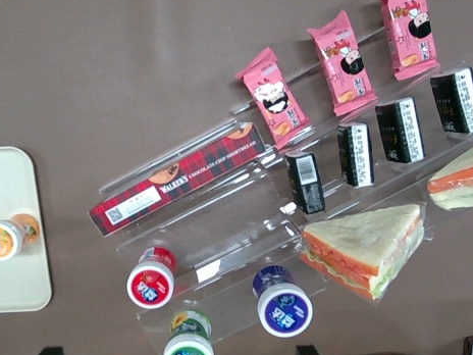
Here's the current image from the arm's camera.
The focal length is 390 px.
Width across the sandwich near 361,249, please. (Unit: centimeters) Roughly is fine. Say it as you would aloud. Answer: twelve centimetres
